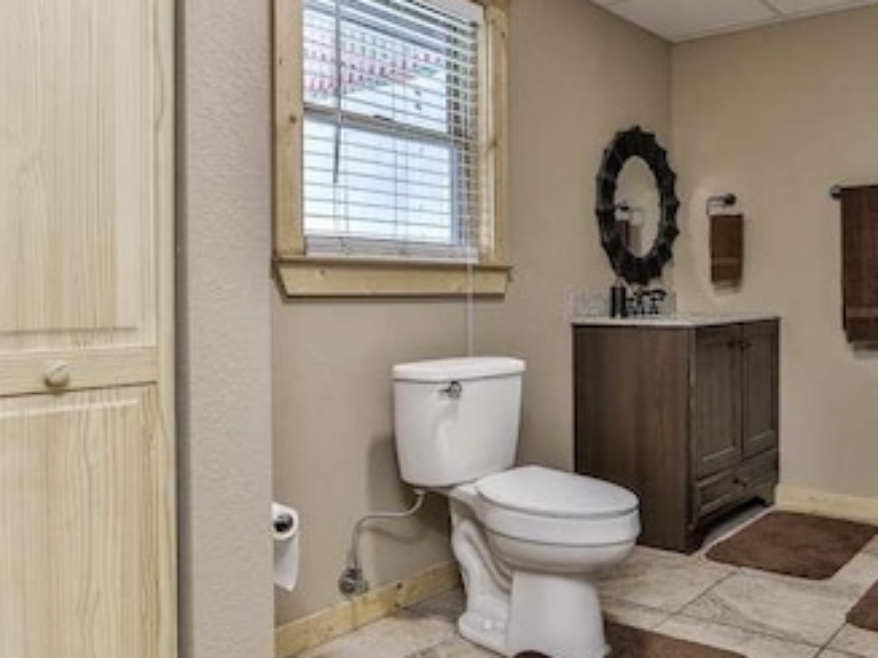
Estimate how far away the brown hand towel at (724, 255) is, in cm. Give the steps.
Edges: (726, 212), (726, 288)
Physical size ≈ 37.0 cm
Apparent size = 288 - 212 = 76 px
Focal length ≈ 850 px
Depth = focal length · physical size / apparent size = 850 · 37.0 / 76 = 413.8 cm
